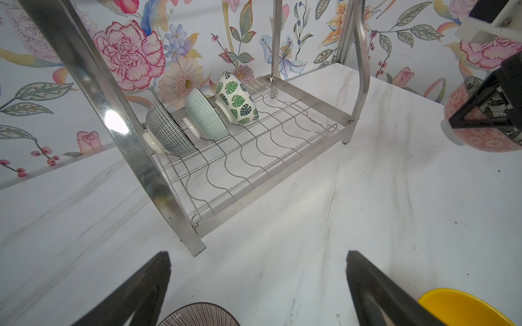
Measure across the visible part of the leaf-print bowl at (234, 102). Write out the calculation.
Physical span ≈ 6.6 cm
Opposite edges: (221, 110), (247, 91)
Span in the image = √((247 − 221)² + (110 − 91)²) = 32 px
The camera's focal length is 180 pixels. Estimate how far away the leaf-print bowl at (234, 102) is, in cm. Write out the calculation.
Depth = focal length × physical span ÷ span in the image = 180 × 6.6 ÷ 32 = 37.1 cm
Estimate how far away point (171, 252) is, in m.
0.288
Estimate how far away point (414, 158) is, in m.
0.397
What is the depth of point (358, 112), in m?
0.382
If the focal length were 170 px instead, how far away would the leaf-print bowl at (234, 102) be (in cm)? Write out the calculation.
Depth = focal length × physical span ÷ span in the image = 170 × 6.6 ÷ 32 = 35.1 cm
